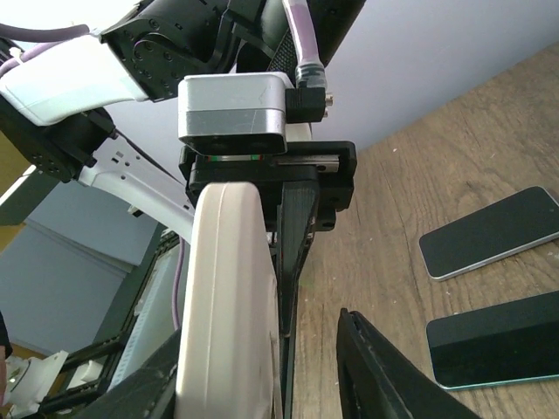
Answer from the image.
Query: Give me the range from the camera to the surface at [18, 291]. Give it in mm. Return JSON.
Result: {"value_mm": 2845}
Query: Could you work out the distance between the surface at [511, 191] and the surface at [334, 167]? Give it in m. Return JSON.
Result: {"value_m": 0.328}
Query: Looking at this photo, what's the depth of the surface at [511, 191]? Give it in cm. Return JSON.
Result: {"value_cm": 40.6}
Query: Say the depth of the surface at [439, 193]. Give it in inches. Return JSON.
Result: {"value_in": 18.7}
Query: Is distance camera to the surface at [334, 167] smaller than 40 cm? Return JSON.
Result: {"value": true}
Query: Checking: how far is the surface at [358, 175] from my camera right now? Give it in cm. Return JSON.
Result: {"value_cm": 62.9}
